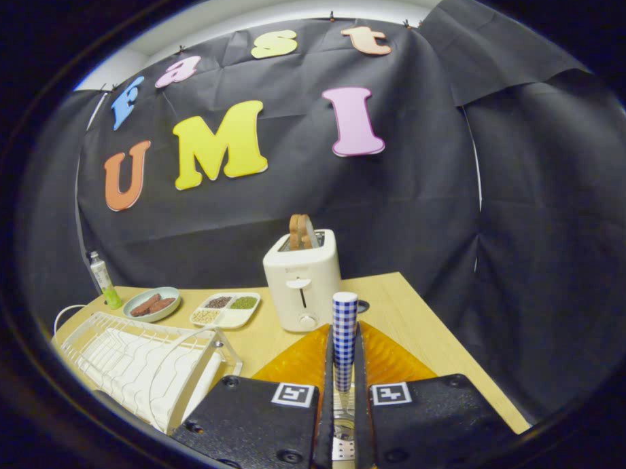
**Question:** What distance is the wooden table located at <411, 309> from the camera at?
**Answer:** around 0.380 m

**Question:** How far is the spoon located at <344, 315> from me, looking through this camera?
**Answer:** around 0.105 m

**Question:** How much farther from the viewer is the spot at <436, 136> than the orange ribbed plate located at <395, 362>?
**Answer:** around 0.464 m

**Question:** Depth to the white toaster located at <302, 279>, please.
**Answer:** around 0.314 m

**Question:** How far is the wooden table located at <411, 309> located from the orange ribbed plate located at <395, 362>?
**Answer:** around 0.352 m

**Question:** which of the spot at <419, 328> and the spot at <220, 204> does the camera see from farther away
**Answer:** the spot at <220, 204>

